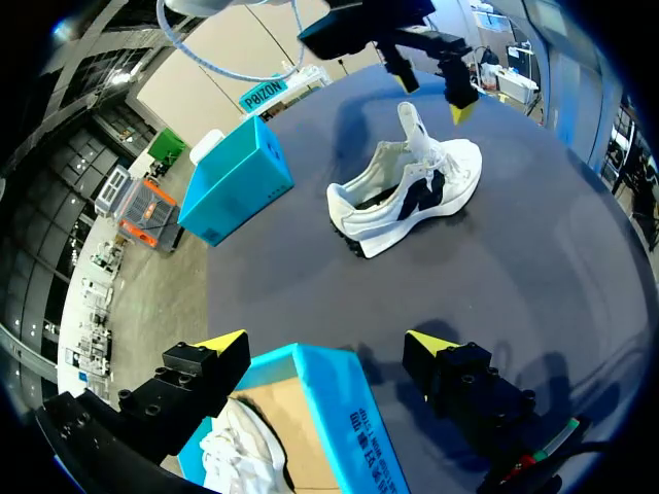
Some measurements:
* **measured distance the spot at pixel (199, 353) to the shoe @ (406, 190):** 28.2 cm.
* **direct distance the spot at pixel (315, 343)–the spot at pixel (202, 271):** 213.6 cm.
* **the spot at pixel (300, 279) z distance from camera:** 38.8 cm.
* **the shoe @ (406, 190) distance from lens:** 27.0 cm.
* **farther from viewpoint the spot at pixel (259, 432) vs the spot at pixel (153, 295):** The spot at pixel (153, 295).
